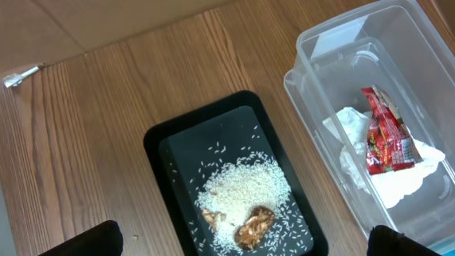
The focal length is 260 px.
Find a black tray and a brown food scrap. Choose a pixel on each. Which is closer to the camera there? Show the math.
Black tray: at (223, 123), depth ~ 42.3 cm
Brown food scrap: at (249, 234), depth ~ 38.0 cm
Compare the depths: 38.0 < 42.3
Closer to the camera: brown food scrap
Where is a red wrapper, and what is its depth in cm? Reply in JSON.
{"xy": [391, 151], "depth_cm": 35.9}
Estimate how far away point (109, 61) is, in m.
0.44
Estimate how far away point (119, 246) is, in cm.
9.4
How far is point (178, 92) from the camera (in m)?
0.43
